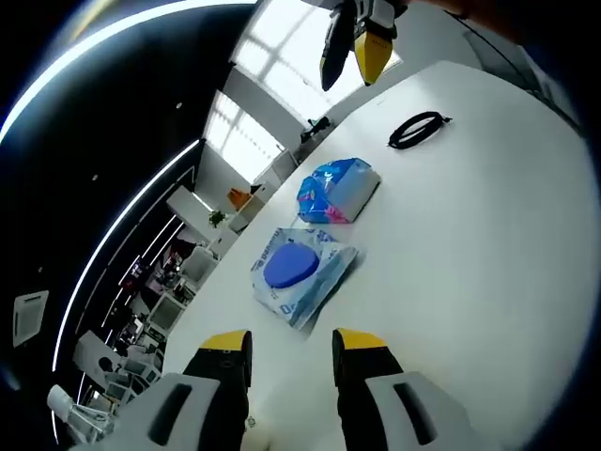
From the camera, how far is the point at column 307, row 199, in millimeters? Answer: The depth is 345 mm.
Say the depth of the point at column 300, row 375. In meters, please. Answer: 0.149 m.
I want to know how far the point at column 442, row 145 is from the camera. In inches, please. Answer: About 8.4 in.
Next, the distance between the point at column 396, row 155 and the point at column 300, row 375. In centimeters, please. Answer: roughly 36.8 cm
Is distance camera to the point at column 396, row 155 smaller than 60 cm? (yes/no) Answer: yes
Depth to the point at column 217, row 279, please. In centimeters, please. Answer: Around 72.8 cm.
